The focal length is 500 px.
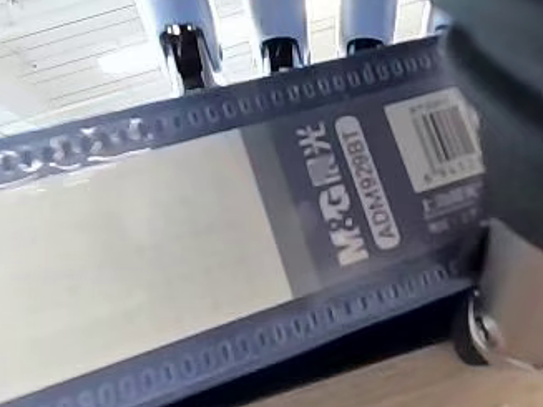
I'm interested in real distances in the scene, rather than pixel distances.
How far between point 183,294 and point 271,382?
0.99 inches

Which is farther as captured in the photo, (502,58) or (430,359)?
(430,359)

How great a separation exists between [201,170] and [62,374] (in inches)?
1.38

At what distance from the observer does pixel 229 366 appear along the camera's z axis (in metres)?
0.080

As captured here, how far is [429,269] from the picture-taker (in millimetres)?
83

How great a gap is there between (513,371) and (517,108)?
0.062m

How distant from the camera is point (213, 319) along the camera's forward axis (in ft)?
0.262

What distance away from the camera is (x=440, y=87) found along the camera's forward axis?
88 mm

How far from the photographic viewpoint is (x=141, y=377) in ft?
0.260

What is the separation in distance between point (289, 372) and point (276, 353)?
1.3cm

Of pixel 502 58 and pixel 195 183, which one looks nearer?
pixel 502 58

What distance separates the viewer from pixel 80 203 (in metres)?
0.079

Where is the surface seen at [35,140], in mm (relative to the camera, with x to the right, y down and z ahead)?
(-34, -10, 79)

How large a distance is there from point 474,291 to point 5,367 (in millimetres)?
72

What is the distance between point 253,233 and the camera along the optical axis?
0.267 feet

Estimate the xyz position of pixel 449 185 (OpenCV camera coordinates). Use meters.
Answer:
(0.031, -0.003, 0.085)

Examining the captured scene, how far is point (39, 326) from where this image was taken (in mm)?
78

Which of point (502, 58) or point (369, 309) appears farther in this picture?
point (369, 309)

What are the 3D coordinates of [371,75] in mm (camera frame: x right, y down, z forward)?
(18, -23, 88)

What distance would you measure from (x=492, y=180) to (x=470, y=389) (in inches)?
2.22

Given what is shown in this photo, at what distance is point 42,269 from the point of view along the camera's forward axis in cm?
7.8
